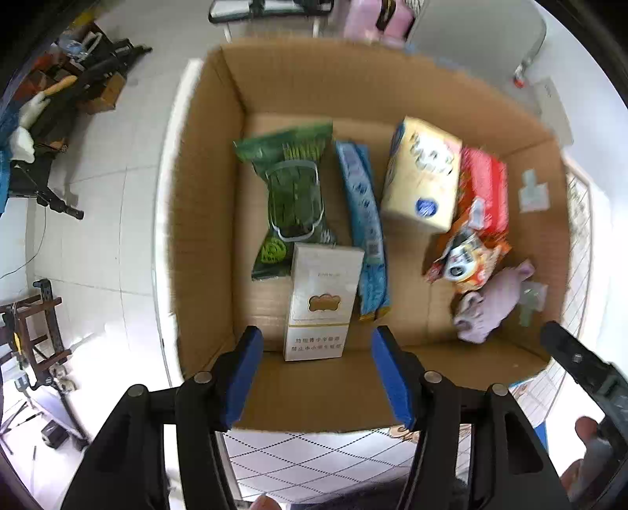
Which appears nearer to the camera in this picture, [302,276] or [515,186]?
[302,276]

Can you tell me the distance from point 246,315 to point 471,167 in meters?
0.278

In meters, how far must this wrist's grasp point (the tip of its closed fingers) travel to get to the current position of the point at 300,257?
0.065

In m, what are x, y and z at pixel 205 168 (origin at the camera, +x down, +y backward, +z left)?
(-0.065, -0.138, 0.073)

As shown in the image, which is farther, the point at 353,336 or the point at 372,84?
the point at 353,336

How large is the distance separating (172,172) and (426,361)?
25.4cm

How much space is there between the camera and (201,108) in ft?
0.373

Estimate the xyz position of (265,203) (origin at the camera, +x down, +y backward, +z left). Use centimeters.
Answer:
(-5.8, -21.4, 4.7)

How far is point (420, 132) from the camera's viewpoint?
17.5cm

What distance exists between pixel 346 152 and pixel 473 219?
144 mm

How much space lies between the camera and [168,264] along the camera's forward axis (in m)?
0.110

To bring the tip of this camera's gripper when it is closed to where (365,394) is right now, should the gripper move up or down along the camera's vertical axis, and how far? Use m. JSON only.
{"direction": "down", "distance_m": 0.061}

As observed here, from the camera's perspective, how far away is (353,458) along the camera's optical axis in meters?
0.269

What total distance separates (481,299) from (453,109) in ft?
0.637

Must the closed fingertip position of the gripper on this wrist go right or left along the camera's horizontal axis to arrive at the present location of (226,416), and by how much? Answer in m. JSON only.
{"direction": "left", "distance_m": 0.028}

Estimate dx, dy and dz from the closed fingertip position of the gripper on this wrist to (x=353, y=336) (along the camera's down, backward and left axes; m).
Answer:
(0.036, -0.103, -0.038)

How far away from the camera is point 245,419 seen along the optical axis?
0.421ft

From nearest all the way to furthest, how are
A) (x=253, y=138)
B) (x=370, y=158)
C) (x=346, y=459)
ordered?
(x=253, y=138) → (x=370, y=158) → (x=346, y=459)

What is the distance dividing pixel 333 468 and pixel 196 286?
0.337 metres

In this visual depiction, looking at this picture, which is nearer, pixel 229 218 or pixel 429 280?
pixel 229 218

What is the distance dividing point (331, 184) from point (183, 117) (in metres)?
0.145

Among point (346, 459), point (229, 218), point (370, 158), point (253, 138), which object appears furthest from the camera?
point (346, 459)

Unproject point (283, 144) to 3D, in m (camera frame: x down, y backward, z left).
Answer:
(-0.096, -0.170, 0.025)

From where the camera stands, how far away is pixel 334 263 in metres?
0.187

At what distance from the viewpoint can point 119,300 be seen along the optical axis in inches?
20.51

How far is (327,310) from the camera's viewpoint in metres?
0.198

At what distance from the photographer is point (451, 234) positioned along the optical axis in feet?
0.620
